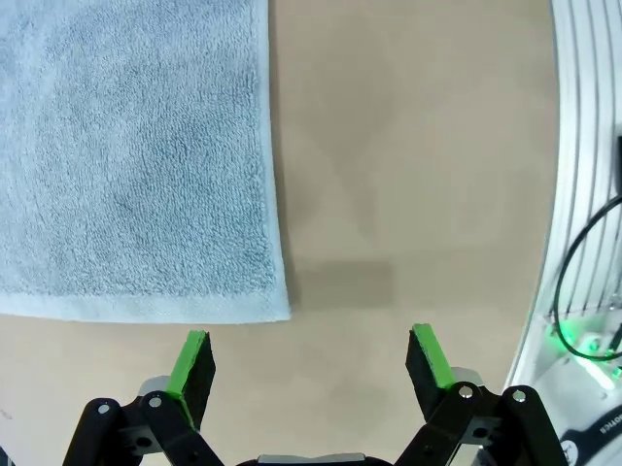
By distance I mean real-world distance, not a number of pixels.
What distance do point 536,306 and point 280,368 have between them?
310 millimetres

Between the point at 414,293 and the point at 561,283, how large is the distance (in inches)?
10.72

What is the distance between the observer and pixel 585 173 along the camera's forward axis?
0.288 meters

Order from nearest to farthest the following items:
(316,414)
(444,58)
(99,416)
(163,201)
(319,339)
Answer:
(99,416) → (444,58) → (163,201) → (319,339) → (316,414)

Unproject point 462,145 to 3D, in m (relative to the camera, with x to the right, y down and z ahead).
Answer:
(0.074, -0.046, 0.156)

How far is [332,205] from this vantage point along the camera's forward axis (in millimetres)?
169

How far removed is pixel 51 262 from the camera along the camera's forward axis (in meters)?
0.184

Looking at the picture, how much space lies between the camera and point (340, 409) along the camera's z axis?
0.214m

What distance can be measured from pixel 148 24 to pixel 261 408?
0.238m

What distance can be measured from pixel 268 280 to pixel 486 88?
14.8 centimetres

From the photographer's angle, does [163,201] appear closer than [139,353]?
Yes

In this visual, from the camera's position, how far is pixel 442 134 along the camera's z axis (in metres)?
0.155

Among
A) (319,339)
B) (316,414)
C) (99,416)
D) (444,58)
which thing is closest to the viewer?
(99,416)

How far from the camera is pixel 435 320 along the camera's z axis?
189 mm

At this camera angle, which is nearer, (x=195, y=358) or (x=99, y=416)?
(x=99, y=416)

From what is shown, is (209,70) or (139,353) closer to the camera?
(209,70)

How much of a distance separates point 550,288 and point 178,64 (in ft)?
1.344

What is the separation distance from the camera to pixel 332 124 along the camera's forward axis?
6.14 inches

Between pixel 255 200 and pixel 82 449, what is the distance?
130 mm

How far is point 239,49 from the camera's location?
144 mm

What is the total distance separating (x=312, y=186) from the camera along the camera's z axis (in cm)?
16.6

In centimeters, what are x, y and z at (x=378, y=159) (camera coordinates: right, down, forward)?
(3.2, -3.8, 16.0)

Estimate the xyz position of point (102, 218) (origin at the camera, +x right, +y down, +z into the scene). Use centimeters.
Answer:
(-11.6, -1.2, 17.4)
